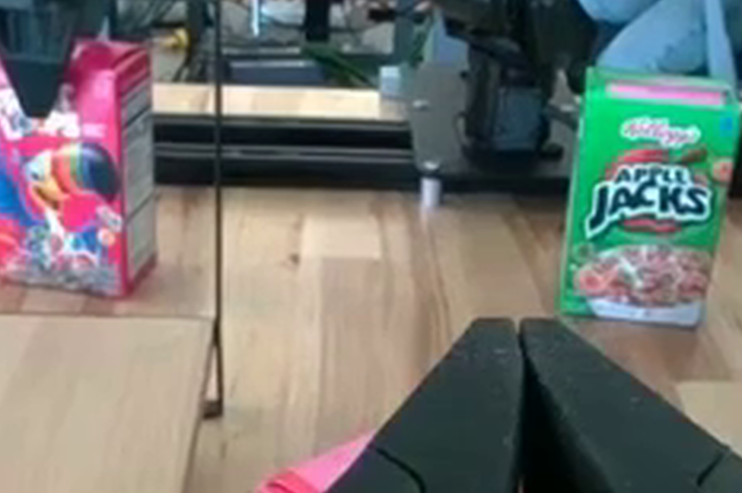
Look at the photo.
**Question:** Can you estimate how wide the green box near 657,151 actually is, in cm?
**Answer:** 7.2 centimetres

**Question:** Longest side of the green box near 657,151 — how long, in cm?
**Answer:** 12.6 centimetres

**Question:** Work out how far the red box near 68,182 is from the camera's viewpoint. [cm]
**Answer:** 49.8 centimetres

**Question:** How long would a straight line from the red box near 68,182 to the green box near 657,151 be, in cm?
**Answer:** 28.4 centimetres

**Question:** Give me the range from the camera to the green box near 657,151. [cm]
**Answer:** 49.3 centimetres

